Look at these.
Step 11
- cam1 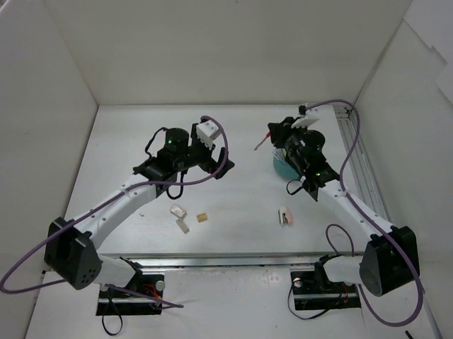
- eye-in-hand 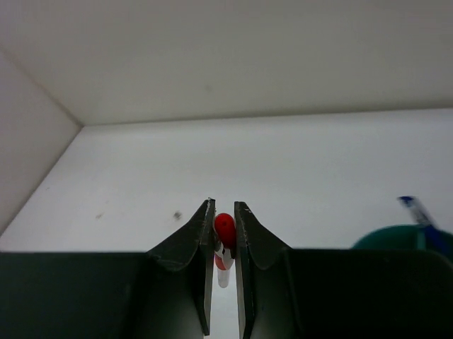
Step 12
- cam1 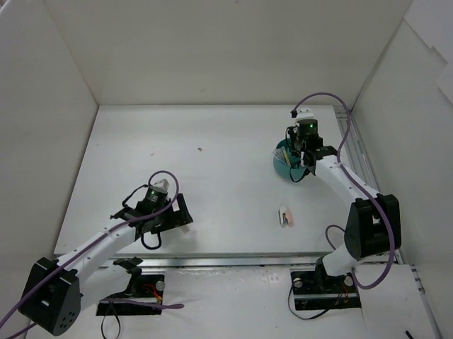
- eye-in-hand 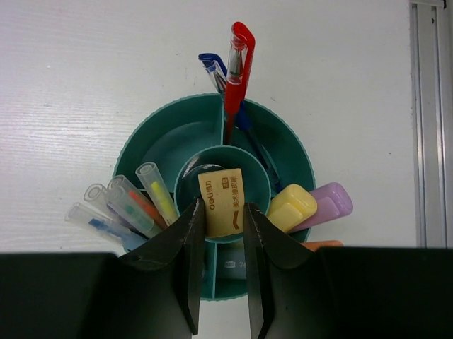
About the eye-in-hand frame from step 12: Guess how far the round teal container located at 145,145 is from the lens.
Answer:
About 228 mm.
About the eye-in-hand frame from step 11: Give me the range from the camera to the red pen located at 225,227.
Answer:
Estimated at 121 mm.
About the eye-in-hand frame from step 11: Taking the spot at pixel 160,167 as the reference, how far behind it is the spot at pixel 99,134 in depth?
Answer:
I'd say 187 mm.
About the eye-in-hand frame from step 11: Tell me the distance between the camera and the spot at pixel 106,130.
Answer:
That's 814 mm.
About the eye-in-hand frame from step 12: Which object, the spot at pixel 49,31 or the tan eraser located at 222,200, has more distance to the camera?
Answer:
The spot at pixel 49,31.
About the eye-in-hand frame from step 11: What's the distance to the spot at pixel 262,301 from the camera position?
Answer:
The depth is 54 mm.
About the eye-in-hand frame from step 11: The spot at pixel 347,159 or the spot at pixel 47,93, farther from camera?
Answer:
The spot at pixel 47,93 is the more distant one.
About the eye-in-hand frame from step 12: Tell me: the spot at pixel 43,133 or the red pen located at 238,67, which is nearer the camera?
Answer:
The red pen located at 238,67 sits closer.
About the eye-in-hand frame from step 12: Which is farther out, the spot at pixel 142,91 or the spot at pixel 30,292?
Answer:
I'd go with the spot at pixel 142,91.
